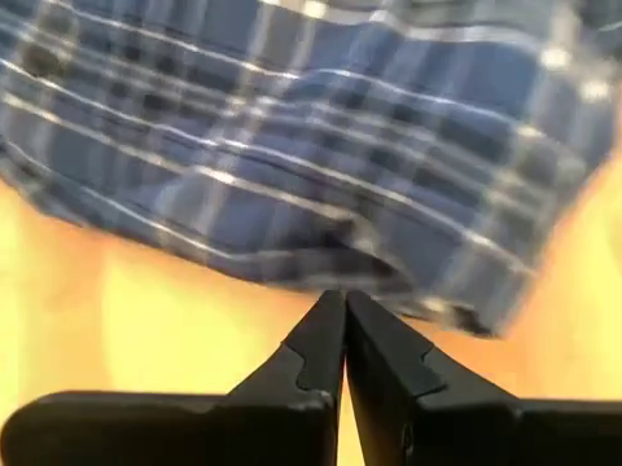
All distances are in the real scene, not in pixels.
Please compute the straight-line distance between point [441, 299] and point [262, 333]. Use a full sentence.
The distance of point [441, 299] from point [262, 333] is about 3.5 inches.
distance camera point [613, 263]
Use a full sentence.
In this image, the depth of point [613, 263] is roughly 7.0 inches.
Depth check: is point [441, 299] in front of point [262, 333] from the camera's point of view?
Yep
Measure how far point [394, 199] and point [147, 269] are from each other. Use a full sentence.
Measured point to point, point [394, 199] and point [147, 269] are 5.2 inches apart.
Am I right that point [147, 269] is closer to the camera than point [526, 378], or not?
Nope
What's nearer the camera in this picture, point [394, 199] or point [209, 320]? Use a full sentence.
Of point [394, 199] and point [209, 320], nearest the camera position is point [394, 199].
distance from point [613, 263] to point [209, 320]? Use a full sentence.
The 3D distance between point [613, 263] and point [209, 320] comes to 7.0 inches.
